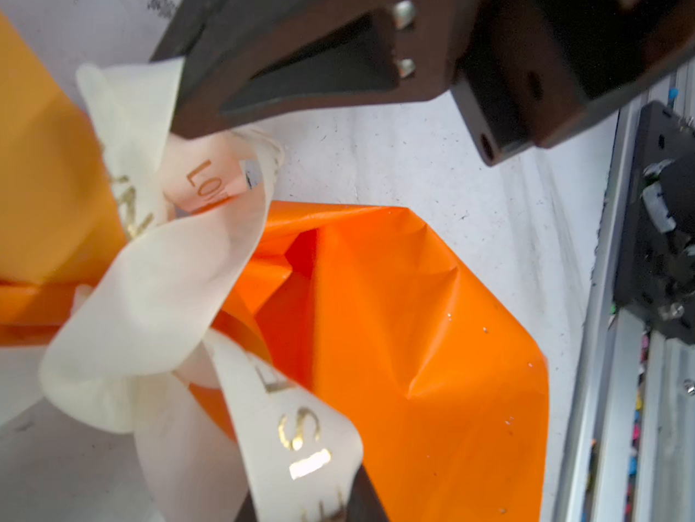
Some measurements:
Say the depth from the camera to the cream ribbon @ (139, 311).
0.074 meters
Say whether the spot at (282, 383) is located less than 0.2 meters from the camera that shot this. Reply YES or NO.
YES
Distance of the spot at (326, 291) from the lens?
0.143 meters
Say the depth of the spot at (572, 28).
0.073 meters
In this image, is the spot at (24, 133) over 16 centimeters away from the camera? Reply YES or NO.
NO
